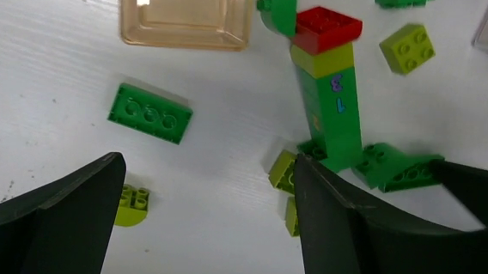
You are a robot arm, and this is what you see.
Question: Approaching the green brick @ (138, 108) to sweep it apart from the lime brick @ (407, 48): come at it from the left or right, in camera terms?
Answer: right

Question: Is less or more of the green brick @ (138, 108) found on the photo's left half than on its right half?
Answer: more

